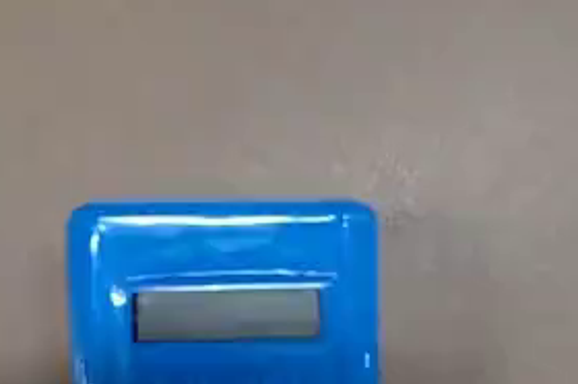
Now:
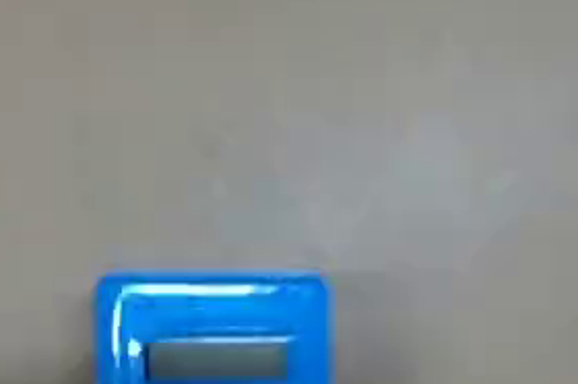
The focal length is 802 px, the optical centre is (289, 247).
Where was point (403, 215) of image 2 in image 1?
[513, 134]
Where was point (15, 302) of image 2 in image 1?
[37, 236]
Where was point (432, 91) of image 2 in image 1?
out of view
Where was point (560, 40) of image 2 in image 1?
out of view
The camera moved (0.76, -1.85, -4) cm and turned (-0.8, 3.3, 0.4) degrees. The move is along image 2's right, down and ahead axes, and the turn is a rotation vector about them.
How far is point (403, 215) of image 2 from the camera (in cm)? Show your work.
Match in image 1: (513, 134)
Lens distortion: small
Without the rotation = (513, 134) rotated by (0.8, -3.3, -0.4) degrees = (464, 123)
Shift in y = 123 − 215 = -92 px
Pixels from centre = 123 − 247 = -124 px
Depth = (focal length × move down − pixels from centre × move ahead) ÷ shift = (802 × (-1.85) − (-124) × (-4)) ÷ (-92) = (-1483.7 − 496) ÷ (-92) = -1979.7 ÷ (-92) = 21.5 cm
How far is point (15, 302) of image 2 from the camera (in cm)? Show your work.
Match in image 1: (37, 236)
Lens distortion: small
Without the rotation = (37, 236) rotated by (0.8, -3.3, -0.4) degrees = (-15, 226)
Shift in y = 226 − 302 = -76 px
Pixels from centre = 226 − 247 = -21 px
Depth = (focal length × move down − pixels from centre × move ahead) ÷ shift = (802 × (-1.85) − (-21) × (-4)) ÷ (-76) = (-1483.7 − 84) ÷ (-76) = -1567.7 ÷ (-76) = 20.6 cm
